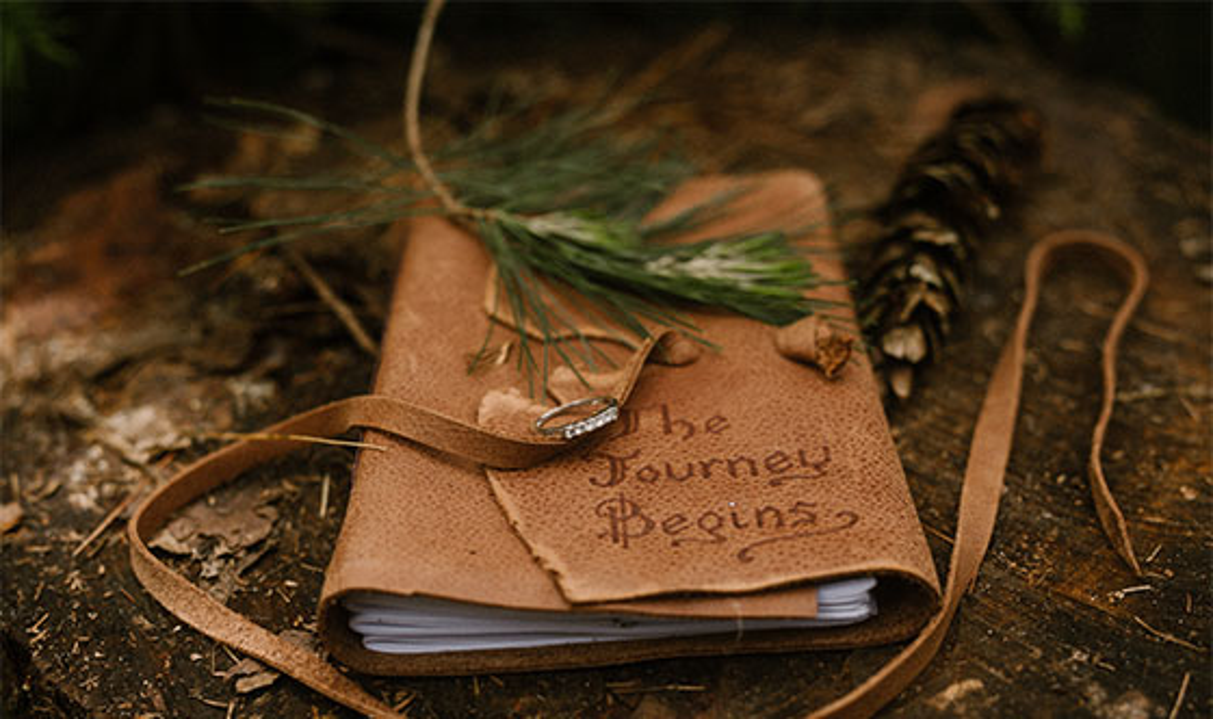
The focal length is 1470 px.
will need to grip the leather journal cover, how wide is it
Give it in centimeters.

~12.5 cm.

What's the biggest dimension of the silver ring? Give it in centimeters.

~2.0 cm.

